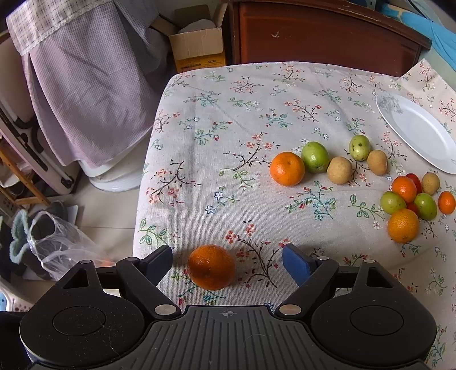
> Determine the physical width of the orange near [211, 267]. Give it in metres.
0.033 m
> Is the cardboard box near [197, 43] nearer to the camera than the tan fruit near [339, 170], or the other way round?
the tan fruit
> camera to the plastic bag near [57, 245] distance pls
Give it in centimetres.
36.3 cm
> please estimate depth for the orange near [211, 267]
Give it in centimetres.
13.5 cm
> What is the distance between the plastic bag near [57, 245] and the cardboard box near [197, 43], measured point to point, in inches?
22.6 in
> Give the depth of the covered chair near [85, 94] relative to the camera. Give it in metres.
0.362 m
